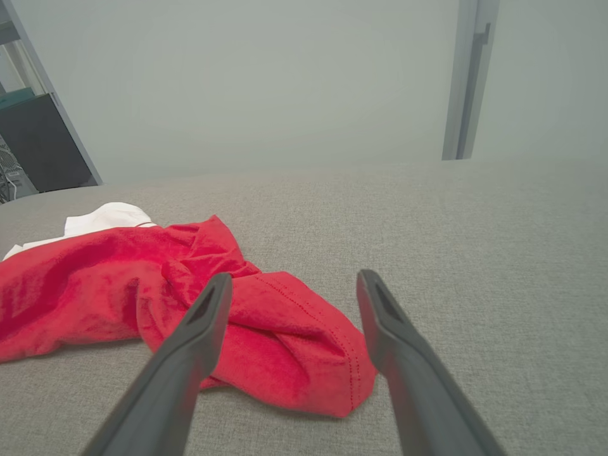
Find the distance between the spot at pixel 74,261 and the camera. Roughly 27.2 centimetres
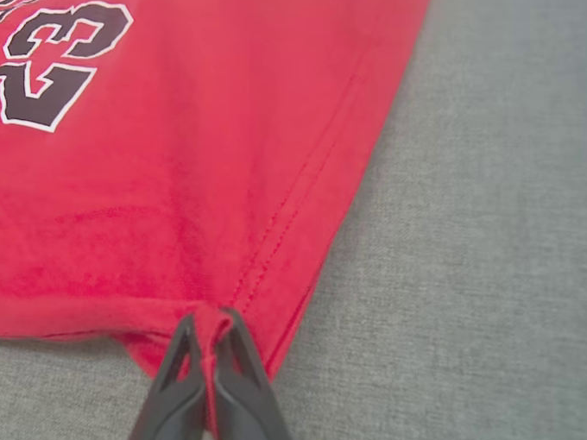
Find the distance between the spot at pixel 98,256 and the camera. Roughly 14.2 centimetres
